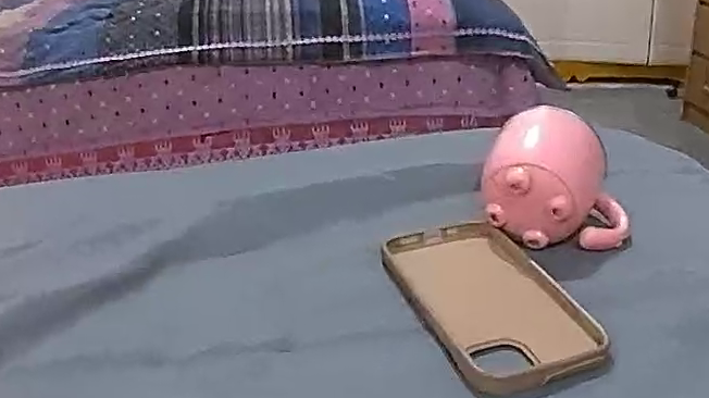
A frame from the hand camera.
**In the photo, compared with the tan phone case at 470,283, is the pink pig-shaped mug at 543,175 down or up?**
up

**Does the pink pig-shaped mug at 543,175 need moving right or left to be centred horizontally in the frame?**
left

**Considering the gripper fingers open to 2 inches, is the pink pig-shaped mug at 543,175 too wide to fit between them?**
yes

